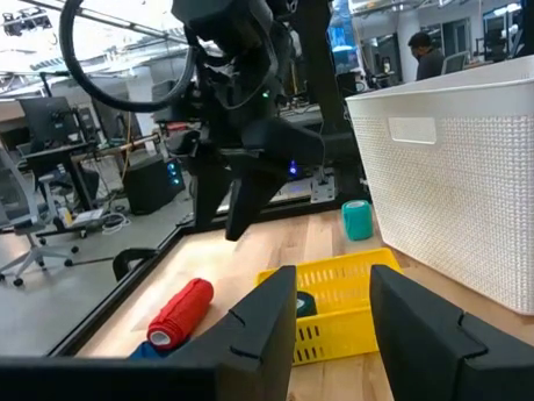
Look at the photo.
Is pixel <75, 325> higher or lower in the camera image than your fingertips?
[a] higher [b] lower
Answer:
[b]
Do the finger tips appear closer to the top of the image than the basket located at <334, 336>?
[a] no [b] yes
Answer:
[b]
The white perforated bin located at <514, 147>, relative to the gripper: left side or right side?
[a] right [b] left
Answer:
[a]
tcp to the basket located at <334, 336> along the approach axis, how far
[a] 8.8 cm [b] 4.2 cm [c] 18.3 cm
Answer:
[c]
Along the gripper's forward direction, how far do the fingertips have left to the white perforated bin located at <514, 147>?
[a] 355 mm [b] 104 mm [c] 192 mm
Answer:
[c]
